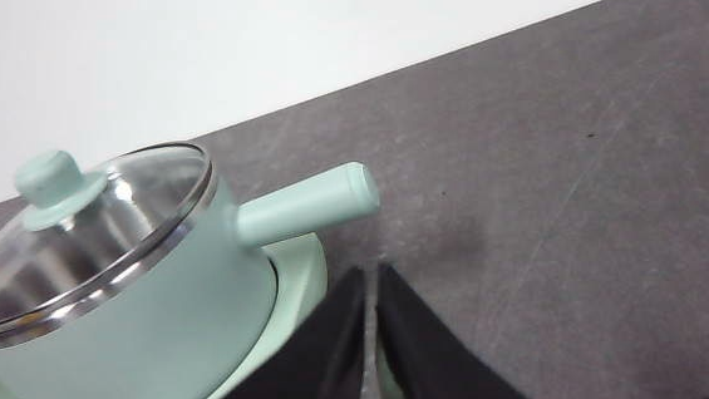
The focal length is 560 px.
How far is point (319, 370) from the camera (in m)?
0.080
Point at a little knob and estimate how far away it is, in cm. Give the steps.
Pixel: (47, 180)
Edge pixels: (39, 154), (72, 215)
Apparent size = sqrt((72 - 39)^2 + (215 - 154)^2) = 69 px
Physical size: about 3.8 cm
Depth = focal length * physical size / apparent size = 560 * 3.8 / 69 = 30.8 cm
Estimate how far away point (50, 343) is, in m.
0.257
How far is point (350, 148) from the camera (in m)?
0.615
